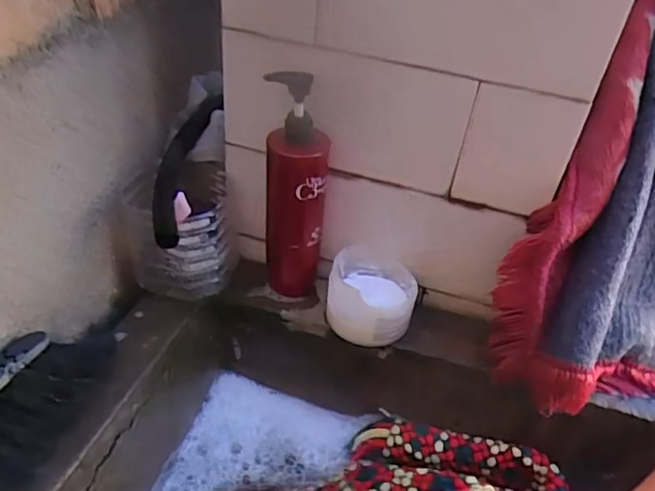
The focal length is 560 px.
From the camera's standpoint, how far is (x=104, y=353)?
0.58 m

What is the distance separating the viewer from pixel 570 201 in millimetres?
568

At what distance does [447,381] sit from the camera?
665mm

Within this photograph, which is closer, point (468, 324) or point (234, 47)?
point (234, 47)

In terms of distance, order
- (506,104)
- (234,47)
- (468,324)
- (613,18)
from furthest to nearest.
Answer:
(468,324)
(234,47)
(506,104)
(613,18)

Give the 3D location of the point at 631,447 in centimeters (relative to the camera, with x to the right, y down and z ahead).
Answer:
(33.8, 22.5, 62.3)

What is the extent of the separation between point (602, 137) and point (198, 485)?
58.4 centimetres

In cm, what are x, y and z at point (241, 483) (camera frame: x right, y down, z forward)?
(-10.1, 28.0, 66.0)

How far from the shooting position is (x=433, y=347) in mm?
666

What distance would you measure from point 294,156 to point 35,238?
267mm

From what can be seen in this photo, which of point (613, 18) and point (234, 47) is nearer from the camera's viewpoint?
point (613, 18)

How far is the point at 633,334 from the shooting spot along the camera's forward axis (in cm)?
63.3

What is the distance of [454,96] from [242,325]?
14.56 inches

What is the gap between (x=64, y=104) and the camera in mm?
540

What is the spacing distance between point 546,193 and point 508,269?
90 millimetres

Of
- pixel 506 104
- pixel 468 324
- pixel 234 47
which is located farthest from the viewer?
pixel 468 324

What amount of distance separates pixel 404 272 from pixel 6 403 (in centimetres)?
43.7

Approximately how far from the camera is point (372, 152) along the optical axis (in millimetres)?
620

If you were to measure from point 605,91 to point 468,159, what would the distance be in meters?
0.14

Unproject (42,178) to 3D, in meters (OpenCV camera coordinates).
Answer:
(-0.272, -0.064, 0.536)

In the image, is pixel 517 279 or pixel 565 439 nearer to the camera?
pixel 517 279

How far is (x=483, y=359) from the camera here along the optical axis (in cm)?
65.3

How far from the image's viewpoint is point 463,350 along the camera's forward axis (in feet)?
2.18
